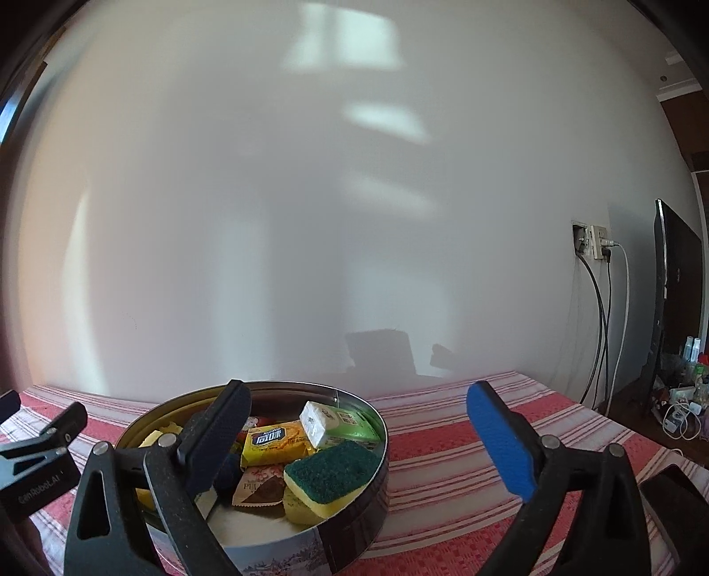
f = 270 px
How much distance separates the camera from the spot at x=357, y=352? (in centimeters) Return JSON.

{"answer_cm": 36.5}

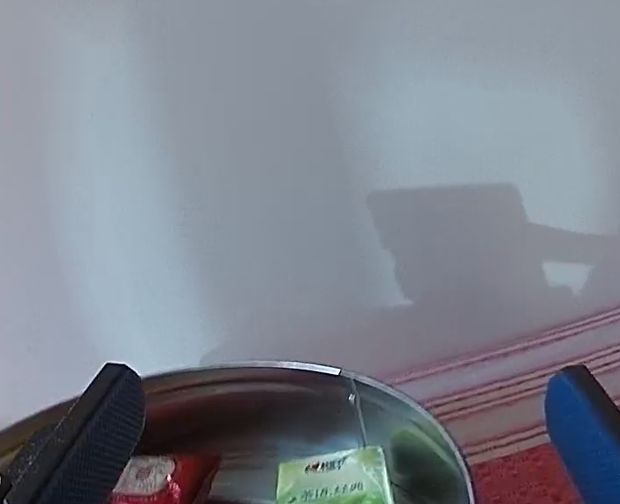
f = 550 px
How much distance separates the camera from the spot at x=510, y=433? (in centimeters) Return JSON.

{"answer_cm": 24.7}

